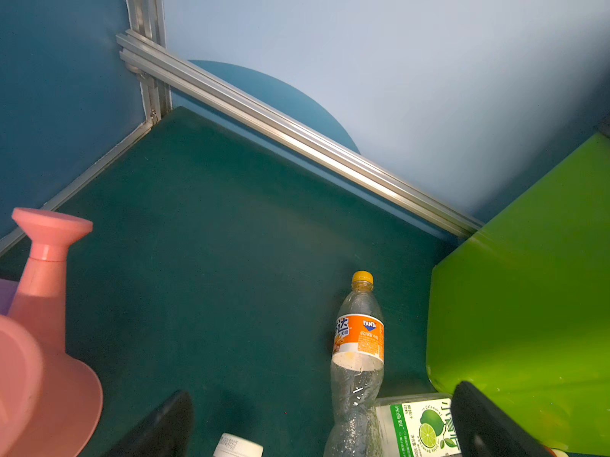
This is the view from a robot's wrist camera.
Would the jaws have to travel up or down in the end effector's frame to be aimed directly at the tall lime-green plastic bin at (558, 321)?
Shift down.
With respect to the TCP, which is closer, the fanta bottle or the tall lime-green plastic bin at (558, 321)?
Should be the fanta bottle.
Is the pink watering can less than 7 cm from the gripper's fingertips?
no
